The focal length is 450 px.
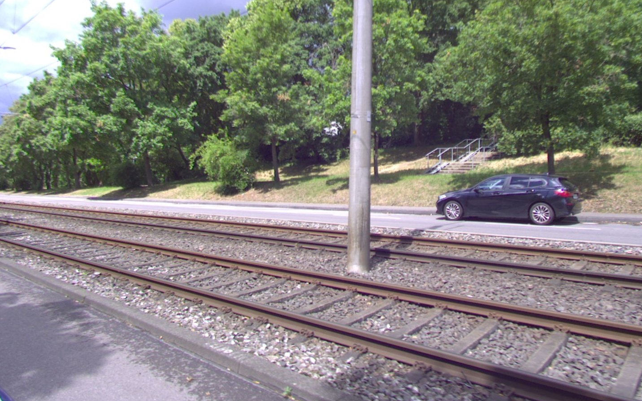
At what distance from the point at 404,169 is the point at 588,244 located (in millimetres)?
22031

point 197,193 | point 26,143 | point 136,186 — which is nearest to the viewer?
point 197,193

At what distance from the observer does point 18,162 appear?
5397 cm

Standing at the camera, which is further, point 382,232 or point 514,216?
point 514,216

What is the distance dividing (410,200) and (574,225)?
827 cm

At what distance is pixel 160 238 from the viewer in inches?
470

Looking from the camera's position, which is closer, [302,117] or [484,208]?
[484,208]

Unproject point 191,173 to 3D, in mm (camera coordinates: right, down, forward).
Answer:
(-14129, -2911, 50104)

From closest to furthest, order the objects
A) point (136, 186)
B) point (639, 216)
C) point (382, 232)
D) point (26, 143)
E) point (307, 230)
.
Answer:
point (382, 232) < point (307, 230) < point (639, 216) < point (136, 186) < point (26, 143)

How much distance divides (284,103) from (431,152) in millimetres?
12802

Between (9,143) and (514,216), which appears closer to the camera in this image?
(514,216)

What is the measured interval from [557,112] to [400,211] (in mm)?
6605

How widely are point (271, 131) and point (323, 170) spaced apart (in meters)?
10.1

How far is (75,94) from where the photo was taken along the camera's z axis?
34.7 meters

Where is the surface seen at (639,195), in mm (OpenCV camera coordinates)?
(10531, -150, 14132)

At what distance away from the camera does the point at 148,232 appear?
1352 cm

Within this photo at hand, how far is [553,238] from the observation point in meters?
8.47

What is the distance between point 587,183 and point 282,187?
53.6ft

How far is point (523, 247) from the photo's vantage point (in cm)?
791

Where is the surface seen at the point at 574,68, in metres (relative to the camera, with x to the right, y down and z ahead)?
(8.14, -4.14, 13.66)

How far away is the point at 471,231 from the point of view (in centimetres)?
1088

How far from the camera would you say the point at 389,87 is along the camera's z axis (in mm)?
21408

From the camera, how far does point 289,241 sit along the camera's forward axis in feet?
32.5
